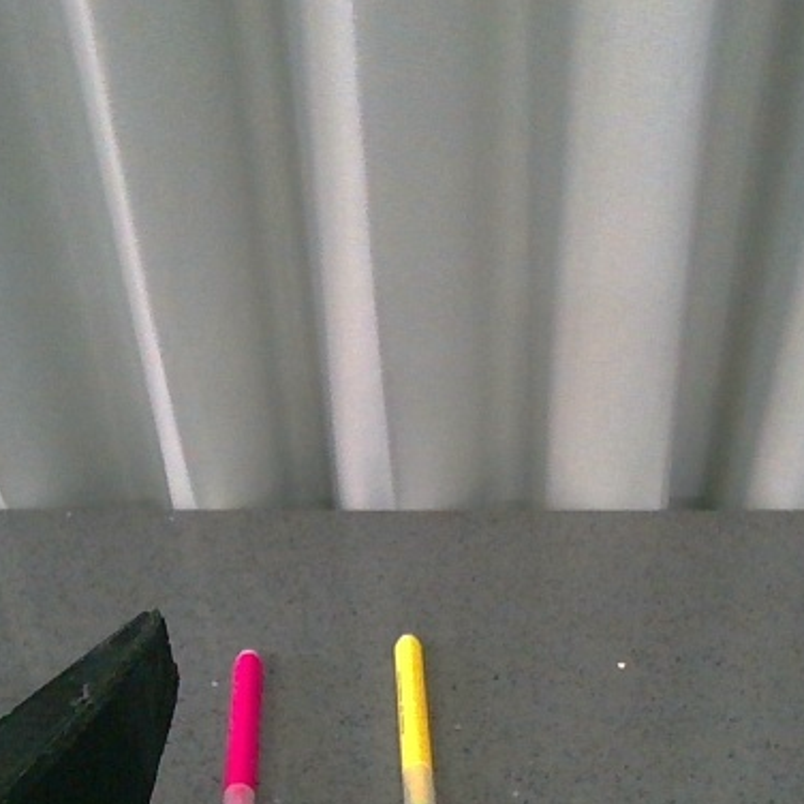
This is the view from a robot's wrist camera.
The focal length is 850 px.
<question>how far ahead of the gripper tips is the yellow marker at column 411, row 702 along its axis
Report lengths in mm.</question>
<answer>about 256 mm</answer>
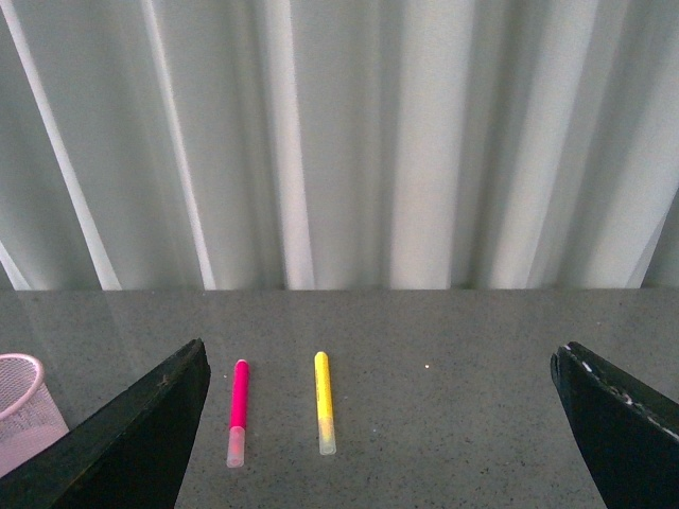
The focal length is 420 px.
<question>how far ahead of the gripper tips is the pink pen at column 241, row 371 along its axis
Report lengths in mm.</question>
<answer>about 276 mm</answer>
